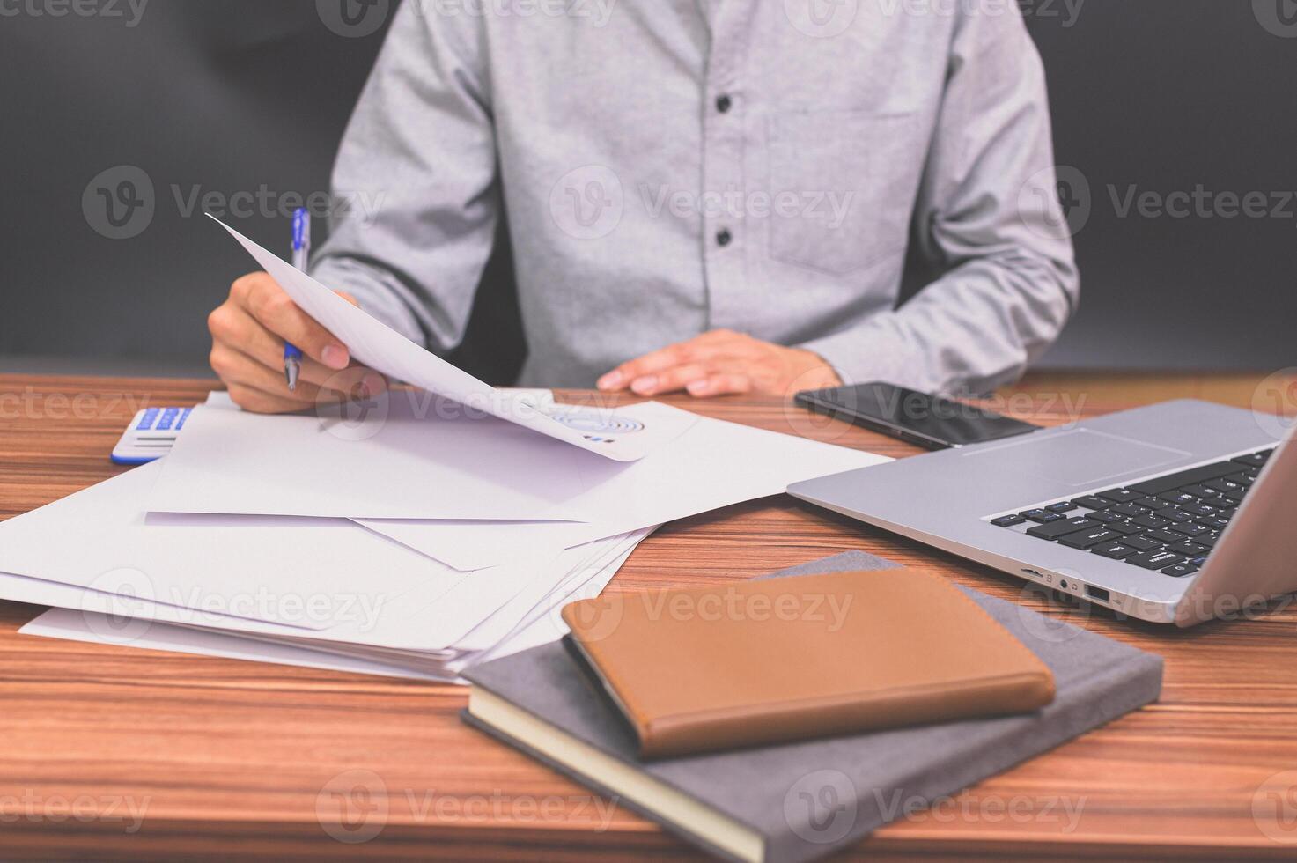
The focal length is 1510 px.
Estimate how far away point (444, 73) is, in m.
1.256
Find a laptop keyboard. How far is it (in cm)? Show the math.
Pixel: (1149, 515)
Edge pixels: (994, 523), (1245, 495)
Size in the image = √((1245 − 994)² + (523 − 495)²) = 253 px
True size ≈ 11.6 cm
Distance = focal length × true size / size in the image = 1510 × 11.6 / 253 = 69.2 cm
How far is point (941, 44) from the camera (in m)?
1.251
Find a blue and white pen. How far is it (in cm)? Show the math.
Pixel: (299, 265)
Edge pixels: (291, 391), (304, 208)
Size in the image = √((304 − 291)² + (391 − 208)²) = 183 px
True size ≈ 11.0 cm
Distance = focal length × true size / size in the image = 1510 × 11.0 / 183 = 90.8 cm
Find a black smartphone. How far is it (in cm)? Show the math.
Pixel: (913, 414)
Edge pixels: (797, 396), (1035, 430)
Size in the image = √((1035 − 797)² + (430 − 396)²) = 240 px
True size ≈ 14.6 cm
Distance = focal length × true size / size in the image = 1510 × 14.6 / 240 = 91.9 cm
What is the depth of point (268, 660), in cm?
59.4
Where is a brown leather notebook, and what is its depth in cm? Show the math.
Pixel: (800, 658)
Edge pixels: (578, 654), (1042, 662)
Size in the image = √((1042 − 578)² + (662 − 654)²) = 464 px
True size ≈ 16.5 cm
Distance = focal length × true size / size in the image = 1510 × 16.5 / 464 = 53.7 cm
